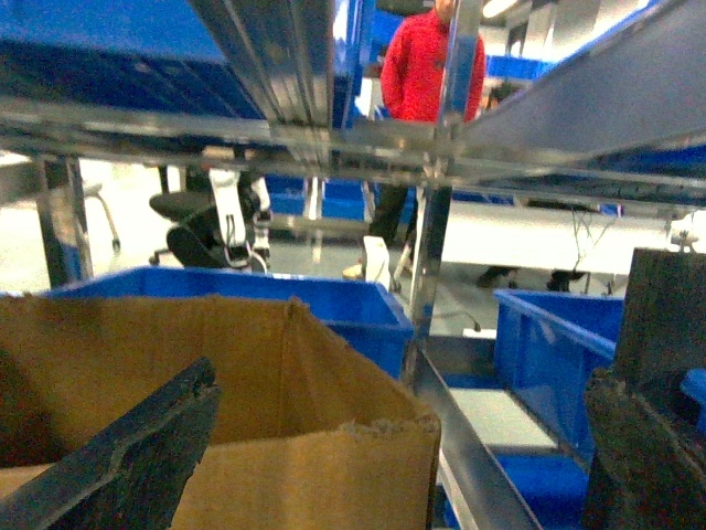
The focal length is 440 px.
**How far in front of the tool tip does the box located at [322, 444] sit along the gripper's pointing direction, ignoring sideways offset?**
5.8 cm.

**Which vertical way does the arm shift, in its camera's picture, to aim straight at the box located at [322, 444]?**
Down.

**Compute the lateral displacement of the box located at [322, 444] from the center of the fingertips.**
Left by 2.7 cm.

